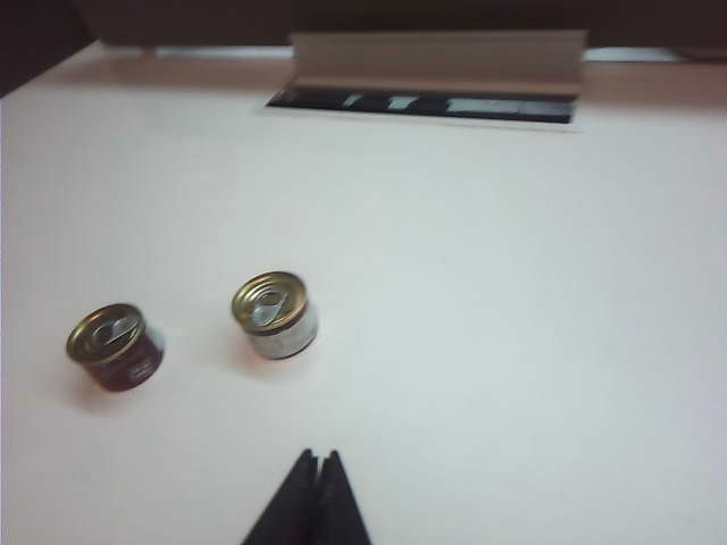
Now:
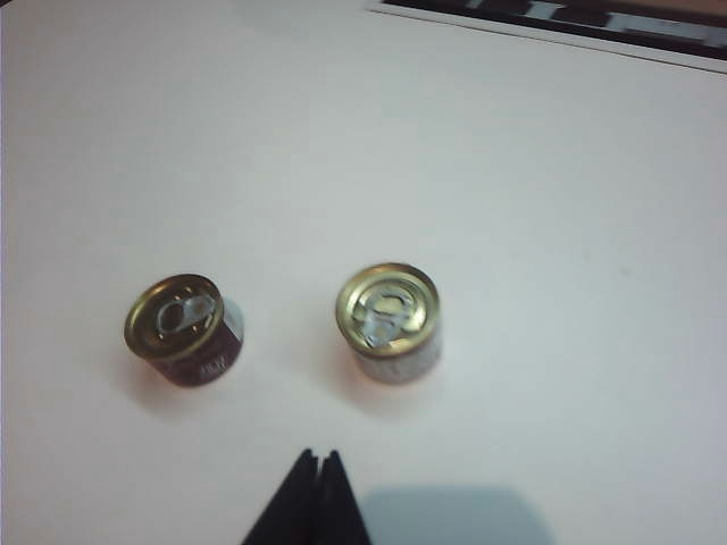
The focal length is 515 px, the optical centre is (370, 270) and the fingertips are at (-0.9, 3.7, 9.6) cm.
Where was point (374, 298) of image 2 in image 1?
[260, 297]
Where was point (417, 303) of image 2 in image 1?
[291, 294]
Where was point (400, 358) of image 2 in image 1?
[280, 331]
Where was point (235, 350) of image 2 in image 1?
[158, 358]
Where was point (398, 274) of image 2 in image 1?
[277, 278]
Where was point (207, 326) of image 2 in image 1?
[131, 336]
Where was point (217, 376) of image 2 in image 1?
[144, 379]
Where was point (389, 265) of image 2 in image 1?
[270, 273]
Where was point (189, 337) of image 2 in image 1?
[117, 346]
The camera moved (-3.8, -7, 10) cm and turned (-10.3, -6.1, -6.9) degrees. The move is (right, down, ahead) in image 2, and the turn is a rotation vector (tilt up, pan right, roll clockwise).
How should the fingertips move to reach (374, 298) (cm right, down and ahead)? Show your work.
In image 1: (260, 297)
Lens distortion: small
Corrected for the turn = (260, 297) rotated by (10.3, 6.1, 6.9) degrees = (319, 194)
Parallax in y = 194 - 298 = -104 px
Pixels from centre = 194 - 270 = -76 px
Depth = (focal length · move down - pixels from centre · move ahead) / parallax = (515 · (-7) - (-76) · 10) / (-104) = (-3605 - (-760)) / (-104) = -2845 / (-104) = 27.4 cm
Right of the camera = (x - centre x) · depth / focal length = (374 - 370) · 27.4 / 515 = 0.2 cm
Down from the camera = (y - centre y) · depth / focal length = (298 - 270) · 27.4 / 515 = 1.5 cm
Offset = (right, down, depth) - fingertips = (0.2, 1.5, 27.4) - (-0.9, 3.7, 9.6) = (1.1, -2.2, 17.8) cm
Would closing now pinch that exact spot? no
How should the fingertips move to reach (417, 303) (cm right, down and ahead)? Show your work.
In image 1: (291, 294)
Lens distortion: small
Corrected for the turn = (291, 294) rotated by (10.3, 6.1, 6.9) degrees = (349, 195)
Parallax in y = 195 - 303 = -108 px
Pixels from centre = 195 - 270 = -75 px
Depth = (focal length · move down - pixels from centre · move ahead) / parallax = (515 · (-7) - (-75) · 10) / (-108) = (-3605 - (-750)) / (-108) = -2855 / (-108) = 26.4 cm
Right of the camera = (x - centre x) · depth / focal length = (417 - 370) · 26.4 / 515 = 2.4 cm
Down from the camera = (y - centre y) · depth / focal length = (303 - 270) · 26.4 / 515 = 1.7 cm
Offset = (right, down, depth) - fingertips = (2.4, 1.7, 26.4) - (-0.9, 3.7, 9.6) = (3.3, -2.0, 16.8) cm
Would closing now pinch that exact spot? no
